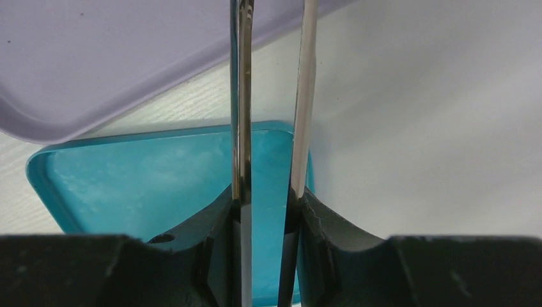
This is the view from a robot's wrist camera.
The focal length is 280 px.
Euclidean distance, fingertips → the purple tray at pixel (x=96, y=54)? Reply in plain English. Measured at the fingertips, my distance to the purple tray is 116 mm.
